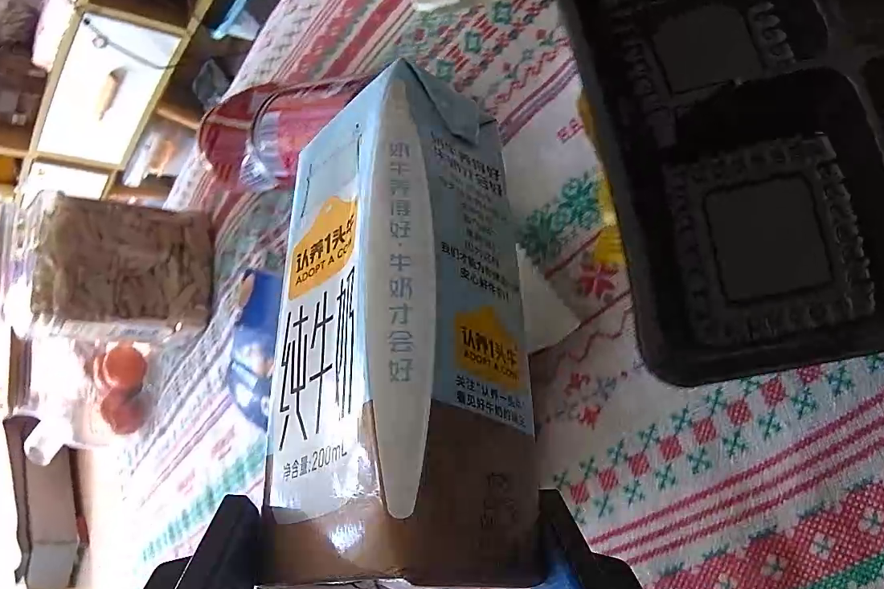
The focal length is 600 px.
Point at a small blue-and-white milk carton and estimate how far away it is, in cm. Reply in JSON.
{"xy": [390, 317], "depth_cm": 8.9}
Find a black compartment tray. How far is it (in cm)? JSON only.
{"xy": [791, 100], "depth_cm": 9.5}
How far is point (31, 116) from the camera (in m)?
1.066
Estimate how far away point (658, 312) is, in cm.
9.8
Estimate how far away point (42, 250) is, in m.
0.322
